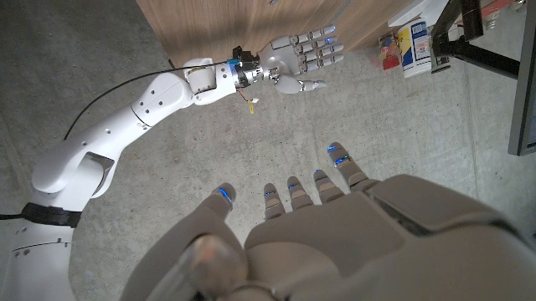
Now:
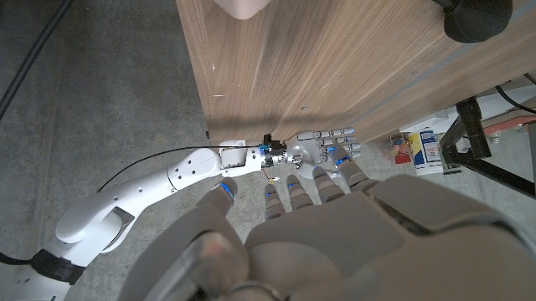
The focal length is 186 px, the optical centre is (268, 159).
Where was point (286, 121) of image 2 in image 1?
[256, 27]
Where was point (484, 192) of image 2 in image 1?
[469, 87]
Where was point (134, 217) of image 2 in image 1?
[114, 161]
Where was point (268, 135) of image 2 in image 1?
[238, 48]
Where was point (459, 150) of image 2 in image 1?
[450, 39]
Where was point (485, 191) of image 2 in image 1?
[470, 86]
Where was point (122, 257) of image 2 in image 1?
[124, 203]
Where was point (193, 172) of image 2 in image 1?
[161, 103]
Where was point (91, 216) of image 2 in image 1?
[64, 164]
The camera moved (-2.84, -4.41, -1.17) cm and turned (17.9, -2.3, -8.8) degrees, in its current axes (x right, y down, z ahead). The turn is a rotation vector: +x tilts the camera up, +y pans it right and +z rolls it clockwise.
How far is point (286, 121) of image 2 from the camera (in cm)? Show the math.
Same point in image 1: (256, 27)
Lens distortion: small, but non-square pixels can throw off triangulation
Depth by eye ≈ 56.9 cm
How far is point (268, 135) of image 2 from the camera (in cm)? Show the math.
Same point in image 1: (238, 48)
Lens distortion: small, but non-square pixels can throw off triangulation
Depth by eye ≈ 50.8 cm
